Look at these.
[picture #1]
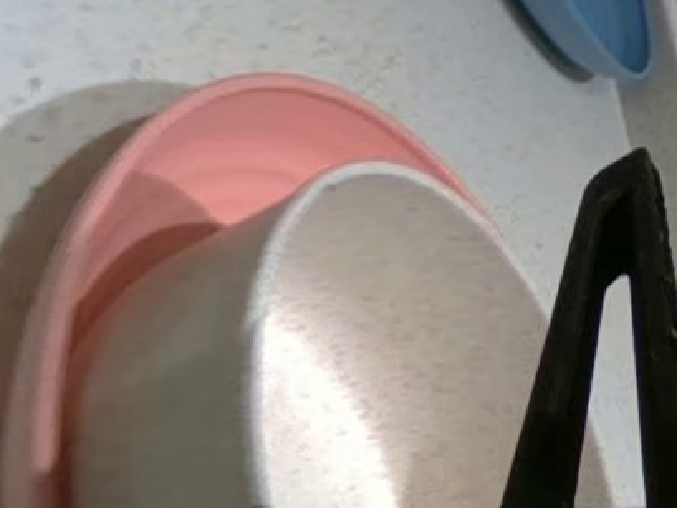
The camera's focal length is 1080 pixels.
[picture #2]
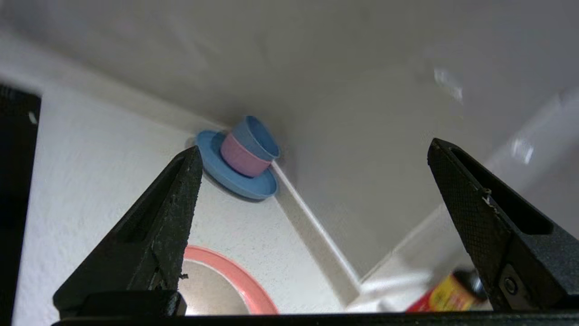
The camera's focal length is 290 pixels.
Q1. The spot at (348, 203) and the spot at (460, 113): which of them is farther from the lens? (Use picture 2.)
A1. The spot at (348, 203)

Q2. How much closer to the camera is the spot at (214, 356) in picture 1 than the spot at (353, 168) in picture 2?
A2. 424 mm

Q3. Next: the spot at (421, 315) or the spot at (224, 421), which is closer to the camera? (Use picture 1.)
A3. The spot at (224, 421)

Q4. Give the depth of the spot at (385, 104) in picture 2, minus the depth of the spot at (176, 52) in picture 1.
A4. 304 mm

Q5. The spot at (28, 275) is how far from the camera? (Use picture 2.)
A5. ~217 mm

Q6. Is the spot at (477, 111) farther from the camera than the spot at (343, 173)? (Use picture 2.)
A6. No

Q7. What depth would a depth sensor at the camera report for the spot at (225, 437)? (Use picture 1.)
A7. ~139 mm

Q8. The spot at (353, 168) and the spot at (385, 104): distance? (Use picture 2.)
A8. ~135 mm

